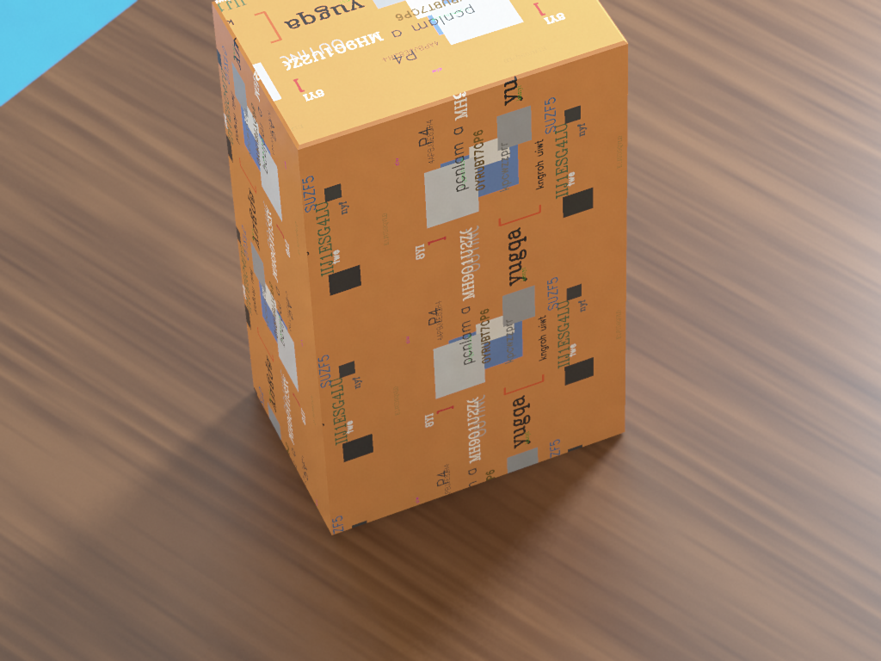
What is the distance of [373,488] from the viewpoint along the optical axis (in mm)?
1005

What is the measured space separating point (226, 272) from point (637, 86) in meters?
0.154

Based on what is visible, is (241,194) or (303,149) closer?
(303,149)

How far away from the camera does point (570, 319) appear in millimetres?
989

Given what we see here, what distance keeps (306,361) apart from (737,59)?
0.795 ft

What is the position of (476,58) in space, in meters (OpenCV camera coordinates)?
(0.009, -0.072, 0.917)

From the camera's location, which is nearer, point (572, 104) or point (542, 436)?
point (572, 104)

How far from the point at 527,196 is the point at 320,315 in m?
0.065

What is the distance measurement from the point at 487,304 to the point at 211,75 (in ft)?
0.700

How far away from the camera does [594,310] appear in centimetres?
99.1

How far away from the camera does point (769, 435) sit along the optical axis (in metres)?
1.034

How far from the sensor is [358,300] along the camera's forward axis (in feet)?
3.107

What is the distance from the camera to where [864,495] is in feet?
3.337

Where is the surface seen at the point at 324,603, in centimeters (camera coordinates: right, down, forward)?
(-3.3, 7.8, 99.6)

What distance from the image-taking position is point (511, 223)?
0.951m

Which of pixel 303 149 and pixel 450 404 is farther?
pixel 450 404

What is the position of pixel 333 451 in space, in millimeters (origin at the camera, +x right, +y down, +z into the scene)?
(-30, 34, 987)

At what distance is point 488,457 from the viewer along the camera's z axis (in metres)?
1.017

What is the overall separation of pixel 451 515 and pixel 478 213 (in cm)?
11.4

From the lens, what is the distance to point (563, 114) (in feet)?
3.050

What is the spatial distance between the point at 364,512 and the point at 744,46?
235mm
